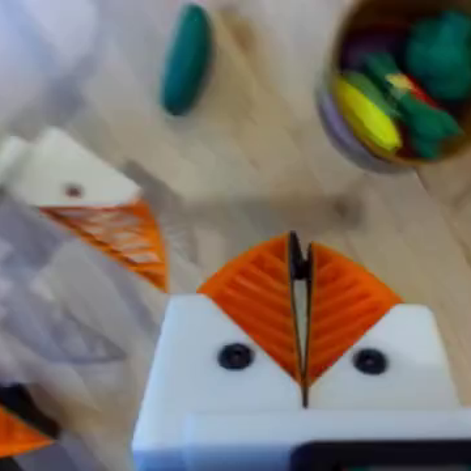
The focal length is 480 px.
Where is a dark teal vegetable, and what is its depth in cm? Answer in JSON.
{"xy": [186, 59], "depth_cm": 38.3}
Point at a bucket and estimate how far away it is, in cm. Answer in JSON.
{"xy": [415, 79], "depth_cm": 38.1}
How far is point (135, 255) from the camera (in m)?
0.27
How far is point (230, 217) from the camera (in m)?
0.43
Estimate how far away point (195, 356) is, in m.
0.14
